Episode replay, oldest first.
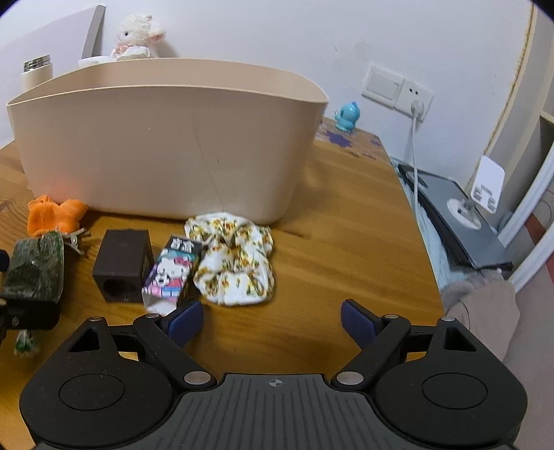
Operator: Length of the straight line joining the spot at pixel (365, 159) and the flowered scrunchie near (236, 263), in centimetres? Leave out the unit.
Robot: 35.0
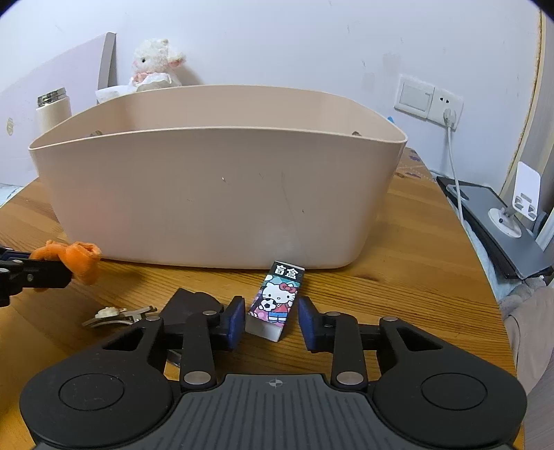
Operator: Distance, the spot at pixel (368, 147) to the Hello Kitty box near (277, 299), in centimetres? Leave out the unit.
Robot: 10.8
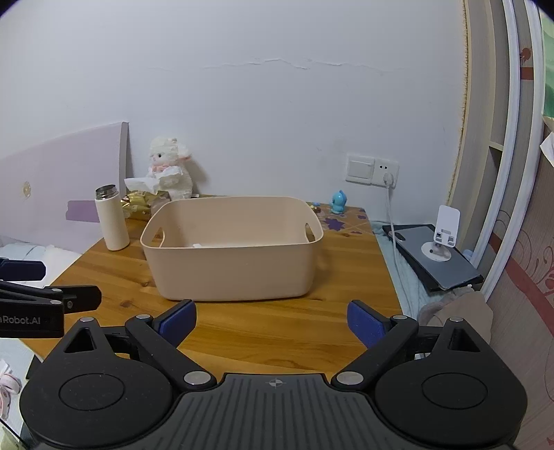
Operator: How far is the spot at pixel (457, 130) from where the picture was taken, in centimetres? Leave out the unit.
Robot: 64.8
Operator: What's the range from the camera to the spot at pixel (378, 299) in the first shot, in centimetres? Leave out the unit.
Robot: 20.1
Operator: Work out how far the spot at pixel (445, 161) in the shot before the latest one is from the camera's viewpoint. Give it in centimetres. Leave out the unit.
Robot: 54.2
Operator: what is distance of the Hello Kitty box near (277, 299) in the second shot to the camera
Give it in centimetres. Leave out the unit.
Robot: 16.4
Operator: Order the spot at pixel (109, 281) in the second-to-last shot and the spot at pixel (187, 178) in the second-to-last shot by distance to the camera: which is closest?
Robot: spot at pixel (187, 178) in the second-to-last shot
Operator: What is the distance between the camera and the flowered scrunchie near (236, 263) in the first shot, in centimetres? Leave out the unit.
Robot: 18.2
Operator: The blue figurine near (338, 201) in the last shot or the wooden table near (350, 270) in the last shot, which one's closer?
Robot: wooden table
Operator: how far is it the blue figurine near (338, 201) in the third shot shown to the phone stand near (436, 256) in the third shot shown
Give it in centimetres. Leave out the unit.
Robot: 34.2
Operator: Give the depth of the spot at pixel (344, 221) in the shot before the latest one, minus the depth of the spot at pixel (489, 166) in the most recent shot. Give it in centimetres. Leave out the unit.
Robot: -47.3
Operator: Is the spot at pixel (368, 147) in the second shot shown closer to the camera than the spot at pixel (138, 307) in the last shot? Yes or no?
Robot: Yes.
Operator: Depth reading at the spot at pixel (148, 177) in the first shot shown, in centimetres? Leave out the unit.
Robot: 17.4
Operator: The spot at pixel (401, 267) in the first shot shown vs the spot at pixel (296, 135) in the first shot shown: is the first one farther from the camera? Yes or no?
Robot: Yes.
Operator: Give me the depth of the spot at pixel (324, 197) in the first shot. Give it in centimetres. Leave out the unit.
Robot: 29.6
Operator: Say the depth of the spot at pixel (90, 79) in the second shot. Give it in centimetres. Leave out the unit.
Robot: 50.4
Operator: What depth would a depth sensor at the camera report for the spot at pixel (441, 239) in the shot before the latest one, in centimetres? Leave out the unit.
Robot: 26.9
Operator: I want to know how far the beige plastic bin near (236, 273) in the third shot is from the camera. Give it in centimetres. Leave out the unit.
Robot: 38.8
